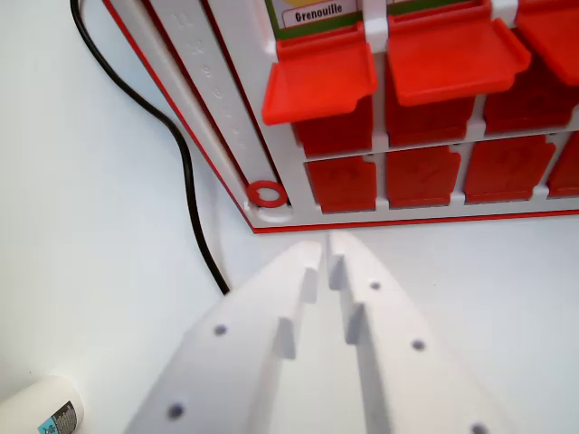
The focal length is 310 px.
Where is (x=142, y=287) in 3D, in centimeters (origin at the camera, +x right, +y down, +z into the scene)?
(-9.3, 5.2, 19.8)

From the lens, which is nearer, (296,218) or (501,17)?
(501,17)

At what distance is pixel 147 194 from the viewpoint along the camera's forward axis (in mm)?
195

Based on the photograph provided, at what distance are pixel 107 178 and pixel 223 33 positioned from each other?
151mm

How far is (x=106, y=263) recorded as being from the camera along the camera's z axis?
0.666ft

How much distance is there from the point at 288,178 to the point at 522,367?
146 mm

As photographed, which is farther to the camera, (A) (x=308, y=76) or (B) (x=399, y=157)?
(B) (x=399, y=157)

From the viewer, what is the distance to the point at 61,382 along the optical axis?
220 mm

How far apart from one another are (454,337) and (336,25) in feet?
0.496

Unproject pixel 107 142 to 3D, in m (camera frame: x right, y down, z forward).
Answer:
(-0.116, -0.040, 0.199)

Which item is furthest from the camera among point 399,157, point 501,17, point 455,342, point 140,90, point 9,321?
point 9,321

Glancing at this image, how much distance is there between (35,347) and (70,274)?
6.8 cm

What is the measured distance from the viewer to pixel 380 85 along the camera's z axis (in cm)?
9.7

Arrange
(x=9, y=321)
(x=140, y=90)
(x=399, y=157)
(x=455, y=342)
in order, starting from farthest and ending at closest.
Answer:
1. (x=9, y=321)
2. (x=140, y=90)
3. (x=455, y=342)
4. (x=399, y=157)

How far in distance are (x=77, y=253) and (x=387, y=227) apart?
0.649 ft

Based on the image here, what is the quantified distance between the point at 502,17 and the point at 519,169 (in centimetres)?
6.4

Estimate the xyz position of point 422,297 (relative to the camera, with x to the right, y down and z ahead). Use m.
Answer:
(0.066, 0.046, 0.158)

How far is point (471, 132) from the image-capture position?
0.108 m

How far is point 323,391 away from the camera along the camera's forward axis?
16.8 centimetres

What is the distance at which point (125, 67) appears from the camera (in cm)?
19.0

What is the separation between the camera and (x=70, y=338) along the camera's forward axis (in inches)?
8.43

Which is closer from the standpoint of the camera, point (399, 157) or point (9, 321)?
point (399, 157)

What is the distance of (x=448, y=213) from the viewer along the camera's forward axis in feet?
0.476
